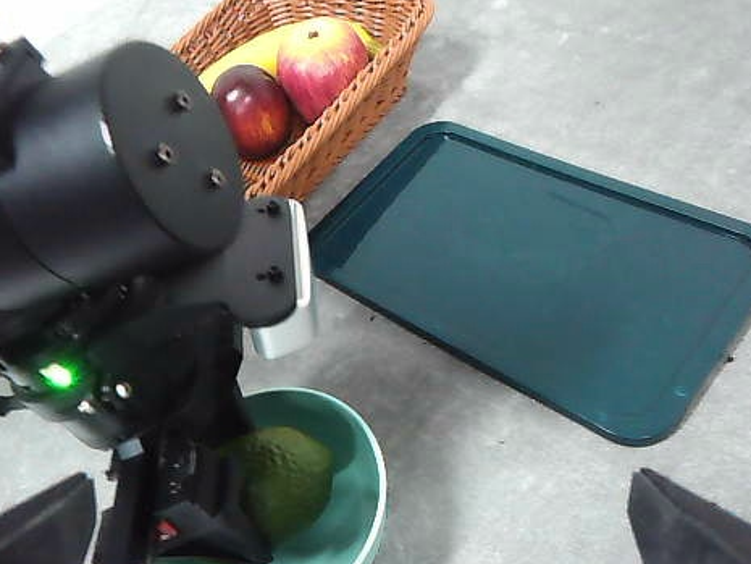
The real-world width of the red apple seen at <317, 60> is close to 6.5 centimeters.
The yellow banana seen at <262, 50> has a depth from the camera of 57.4 centimeters.
